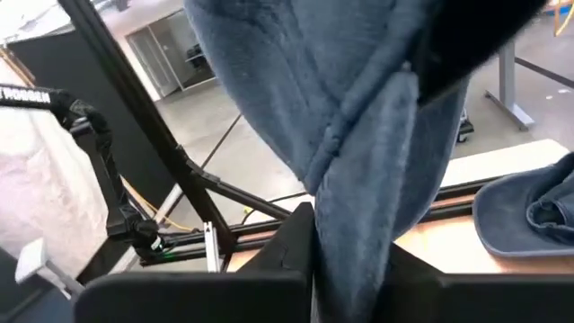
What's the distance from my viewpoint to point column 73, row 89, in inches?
It's 88.7 inches away.
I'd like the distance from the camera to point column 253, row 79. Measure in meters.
Roughly 0.080 meters from the viewpoint.
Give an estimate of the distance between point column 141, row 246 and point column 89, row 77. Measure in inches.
About 91.4 inches.
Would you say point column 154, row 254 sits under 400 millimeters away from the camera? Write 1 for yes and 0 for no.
0
